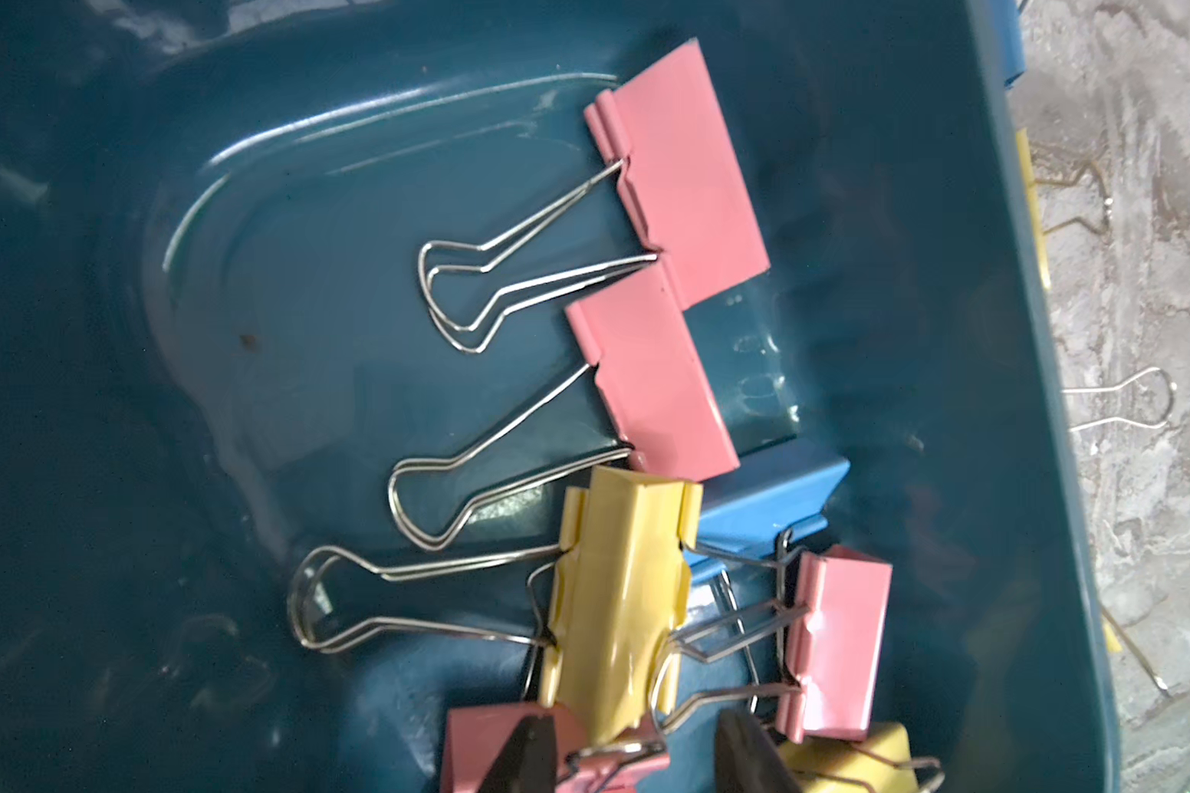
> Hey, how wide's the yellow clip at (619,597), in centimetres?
3.1 centimetres.
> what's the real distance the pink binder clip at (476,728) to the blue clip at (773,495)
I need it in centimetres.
8.8 centimetres.
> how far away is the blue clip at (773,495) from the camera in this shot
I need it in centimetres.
13.6 centimetres.
